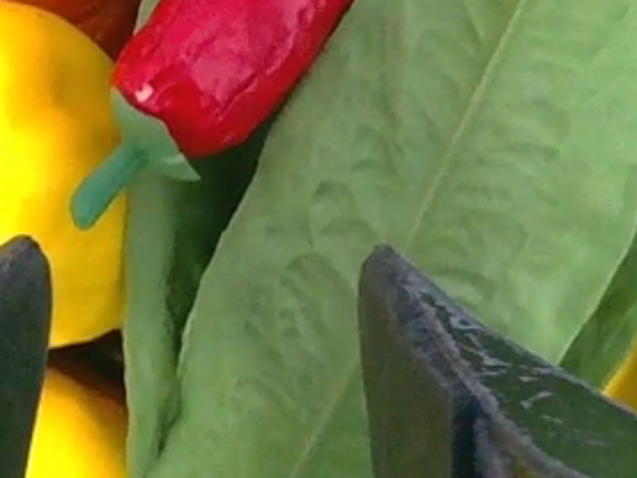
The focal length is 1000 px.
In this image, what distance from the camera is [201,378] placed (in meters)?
0.184

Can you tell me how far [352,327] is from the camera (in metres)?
0.172

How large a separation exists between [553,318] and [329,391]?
0.039 m

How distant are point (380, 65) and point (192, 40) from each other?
33mm

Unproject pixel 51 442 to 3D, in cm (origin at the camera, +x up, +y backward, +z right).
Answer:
(-4.4, -21.6, -5.8)

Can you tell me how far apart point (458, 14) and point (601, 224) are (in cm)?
4.2

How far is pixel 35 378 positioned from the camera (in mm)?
138

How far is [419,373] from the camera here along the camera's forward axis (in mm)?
103

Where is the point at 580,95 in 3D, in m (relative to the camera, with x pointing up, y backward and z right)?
(0.024, -0.164, 0.042)

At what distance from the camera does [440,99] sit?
0.552 feet

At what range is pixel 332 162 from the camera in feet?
0.572

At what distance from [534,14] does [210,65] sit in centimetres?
5.5

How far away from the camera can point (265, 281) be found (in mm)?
178

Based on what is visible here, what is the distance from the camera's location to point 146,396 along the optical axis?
0.188m

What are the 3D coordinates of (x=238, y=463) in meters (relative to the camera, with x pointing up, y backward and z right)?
(-0.040, -0.181, -0.015)

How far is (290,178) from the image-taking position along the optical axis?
0.579 ft

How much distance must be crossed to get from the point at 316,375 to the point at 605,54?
72 millimetres
